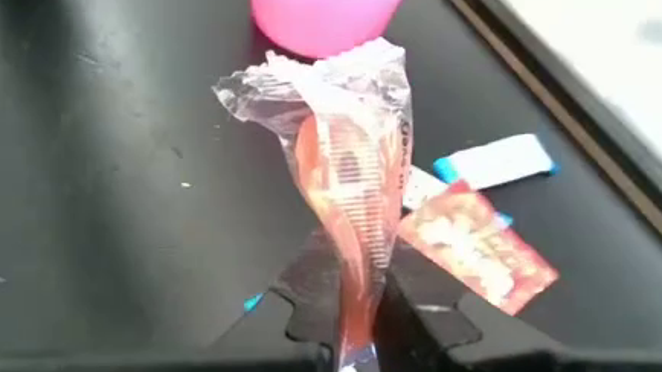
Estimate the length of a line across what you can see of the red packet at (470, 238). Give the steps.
True size ~ 8.7 cm
Edge pixels: (422, 202), (541, 291)
Size in the image = sqrt((541 - 422)**2 + (291 - 202)**2) = 149 px
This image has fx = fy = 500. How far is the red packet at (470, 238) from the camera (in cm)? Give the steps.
Distance = focal length * true size / size in the image = 500 * 8.7 / 149 = 29.2 cm
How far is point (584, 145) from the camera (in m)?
0.39
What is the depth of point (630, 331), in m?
0.30
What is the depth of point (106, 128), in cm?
32.6
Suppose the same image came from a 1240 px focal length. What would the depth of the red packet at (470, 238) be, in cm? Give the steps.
Distance = focal length * true size / size in the image = 1240 * 8.7 / 149 = 72.4 cm
